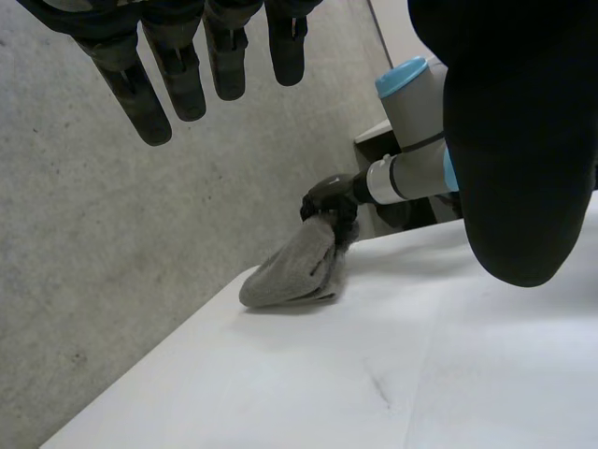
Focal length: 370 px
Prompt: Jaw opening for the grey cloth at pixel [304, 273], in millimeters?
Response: Just about 115 mm.

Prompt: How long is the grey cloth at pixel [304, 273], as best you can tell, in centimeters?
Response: About 19.1 cm, I think.

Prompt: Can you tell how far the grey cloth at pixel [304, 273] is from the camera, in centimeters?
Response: Its depth is about 55.8 cm.

